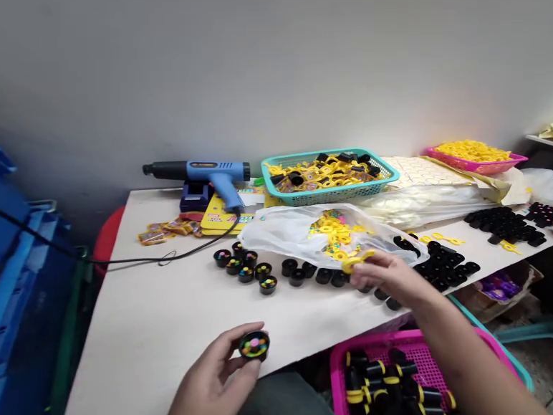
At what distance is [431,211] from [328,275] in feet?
1.326

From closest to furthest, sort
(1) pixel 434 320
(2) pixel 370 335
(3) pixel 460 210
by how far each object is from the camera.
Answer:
(1) pixel 434 320 → (2) pixel 370 335 → (3) pixel 460 210

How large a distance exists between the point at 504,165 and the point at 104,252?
131.8 centimetres

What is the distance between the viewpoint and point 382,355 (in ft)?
1.664

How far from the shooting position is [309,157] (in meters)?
0.738

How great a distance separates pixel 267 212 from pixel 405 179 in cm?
46.1

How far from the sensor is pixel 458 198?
1.986 ft

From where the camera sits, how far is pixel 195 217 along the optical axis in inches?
23.55

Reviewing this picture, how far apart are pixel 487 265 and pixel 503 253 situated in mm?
117

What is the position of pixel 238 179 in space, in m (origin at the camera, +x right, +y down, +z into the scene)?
(-0.094, -0.101, 0.644)

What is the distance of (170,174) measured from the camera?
628mm

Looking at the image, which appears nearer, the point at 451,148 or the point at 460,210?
the point at 460,210

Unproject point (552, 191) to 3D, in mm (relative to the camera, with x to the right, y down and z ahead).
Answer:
(1183, -88, 731)

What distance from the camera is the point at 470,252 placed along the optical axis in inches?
20.68

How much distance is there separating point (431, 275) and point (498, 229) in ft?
1.391

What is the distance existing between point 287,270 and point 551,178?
3.964 feet

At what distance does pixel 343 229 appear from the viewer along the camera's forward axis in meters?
0.537

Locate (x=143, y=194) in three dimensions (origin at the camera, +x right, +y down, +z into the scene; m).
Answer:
(-0.351, -0.049, 0.715)

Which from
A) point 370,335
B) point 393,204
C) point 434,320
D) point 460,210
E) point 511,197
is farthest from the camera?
point 511,197

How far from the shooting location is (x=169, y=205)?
2.119 feet

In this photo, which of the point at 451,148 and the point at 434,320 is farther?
the point at 451,148

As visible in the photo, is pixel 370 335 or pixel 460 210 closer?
pixel 370 335

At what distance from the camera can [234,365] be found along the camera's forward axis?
265mm
